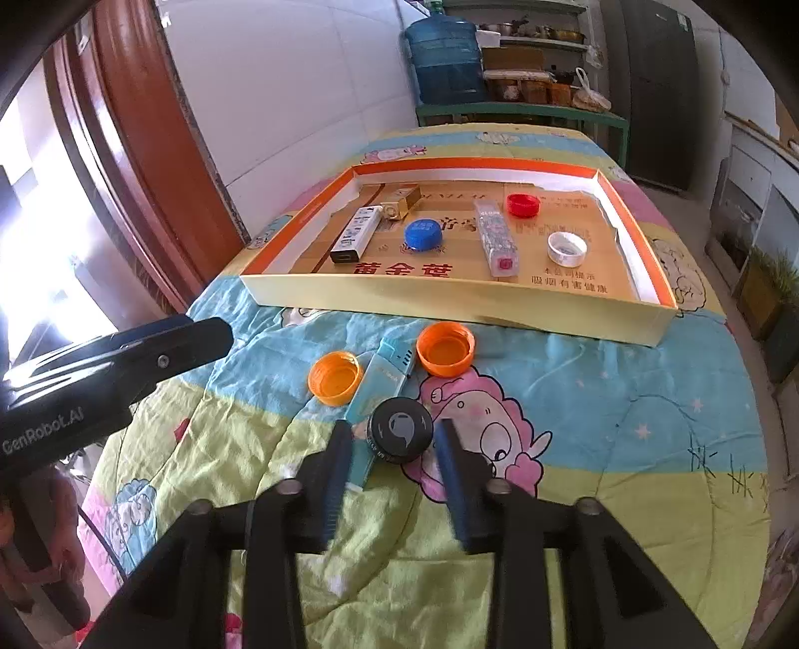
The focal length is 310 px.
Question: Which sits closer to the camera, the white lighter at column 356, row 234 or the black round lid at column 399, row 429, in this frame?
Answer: black round lid

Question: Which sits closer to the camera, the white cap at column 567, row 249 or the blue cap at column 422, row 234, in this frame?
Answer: white cap

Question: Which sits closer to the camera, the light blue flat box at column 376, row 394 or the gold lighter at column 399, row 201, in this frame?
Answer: light blue flat box

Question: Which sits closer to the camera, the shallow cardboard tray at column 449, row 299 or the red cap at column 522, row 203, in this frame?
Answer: shallow cardboard tray

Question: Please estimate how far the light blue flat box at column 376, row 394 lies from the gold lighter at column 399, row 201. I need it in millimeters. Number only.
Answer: 190

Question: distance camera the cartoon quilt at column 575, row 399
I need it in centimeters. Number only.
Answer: 13.4

